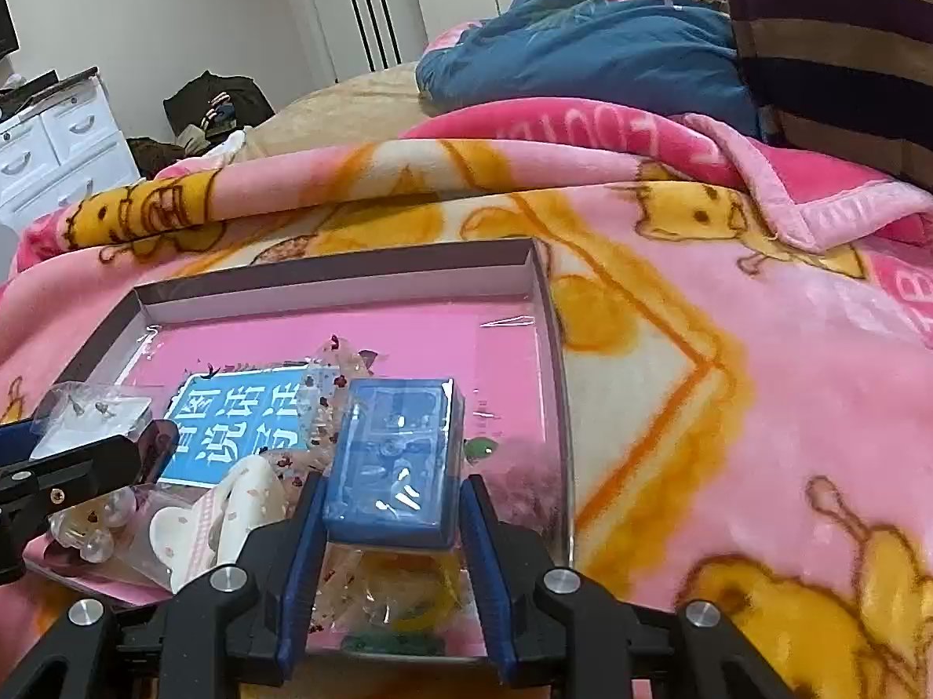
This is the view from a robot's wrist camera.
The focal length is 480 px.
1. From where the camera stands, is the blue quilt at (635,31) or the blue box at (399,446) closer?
The blue box.
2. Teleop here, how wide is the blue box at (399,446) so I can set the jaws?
3.0 cm.
